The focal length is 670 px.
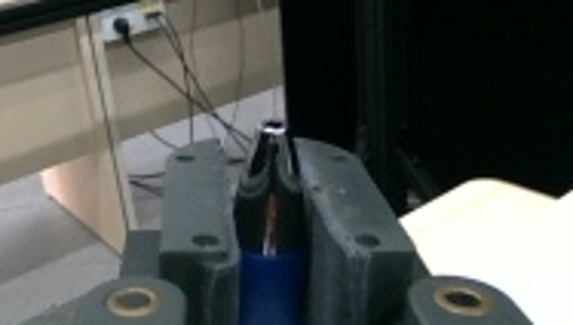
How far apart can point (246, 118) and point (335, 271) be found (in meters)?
1.802

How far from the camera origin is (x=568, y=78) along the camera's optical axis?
3.996ft

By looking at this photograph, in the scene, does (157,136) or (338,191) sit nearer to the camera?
(338,191)

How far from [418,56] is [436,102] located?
103 mm

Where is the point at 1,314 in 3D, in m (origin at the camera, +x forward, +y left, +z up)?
(1.581, 0.711, -0.379)

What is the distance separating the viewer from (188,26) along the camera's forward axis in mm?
1636

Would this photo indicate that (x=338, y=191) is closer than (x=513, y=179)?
Yes

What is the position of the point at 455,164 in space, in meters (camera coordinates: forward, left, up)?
(1.455, -0.347, -0.002)

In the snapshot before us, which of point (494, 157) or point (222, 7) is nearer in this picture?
point (494, 157)

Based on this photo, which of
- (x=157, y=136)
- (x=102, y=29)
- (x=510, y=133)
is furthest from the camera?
(x=157, y=136)

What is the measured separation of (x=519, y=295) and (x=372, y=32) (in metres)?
0.986

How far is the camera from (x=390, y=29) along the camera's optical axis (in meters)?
1.376

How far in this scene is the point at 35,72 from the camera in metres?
1.442

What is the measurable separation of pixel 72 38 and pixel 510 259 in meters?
1.215

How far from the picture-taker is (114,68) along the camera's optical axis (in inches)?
61.17

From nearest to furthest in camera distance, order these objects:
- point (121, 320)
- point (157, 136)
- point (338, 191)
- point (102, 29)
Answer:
point (121, 320), point (338, 191), point (102, 29), point (157, 136)

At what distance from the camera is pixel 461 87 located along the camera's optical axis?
4.518 ft

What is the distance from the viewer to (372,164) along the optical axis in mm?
1509

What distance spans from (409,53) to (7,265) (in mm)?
1207

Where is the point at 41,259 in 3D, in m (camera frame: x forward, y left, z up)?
(1.793, 0.688, -0.271)

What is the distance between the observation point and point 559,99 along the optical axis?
4.077 feet

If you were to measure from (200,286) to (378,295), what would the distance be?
0.070ft

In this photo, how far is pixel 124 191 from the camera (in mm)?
1681
